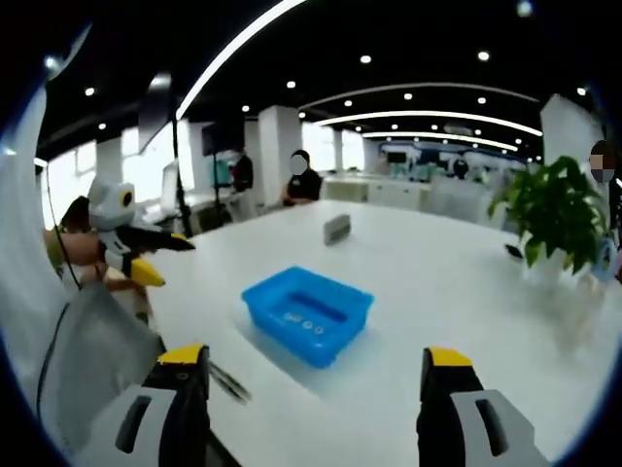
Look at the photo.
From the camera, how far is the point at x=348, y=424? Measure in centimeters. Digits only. 15.5
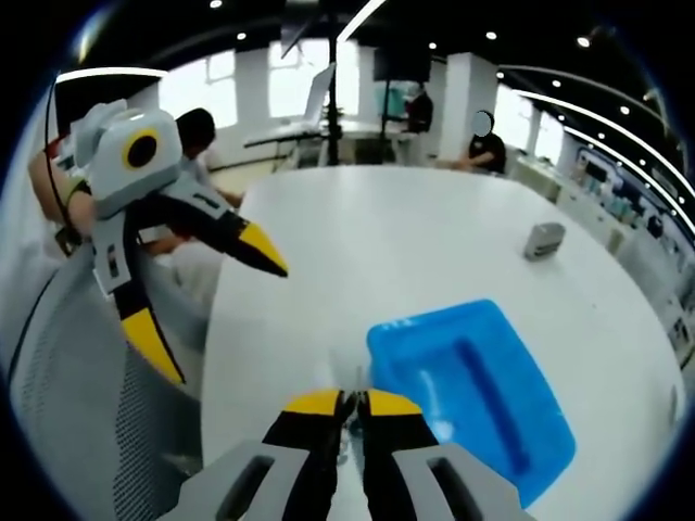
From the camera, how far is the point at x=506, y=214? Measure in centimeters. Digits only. 47.7
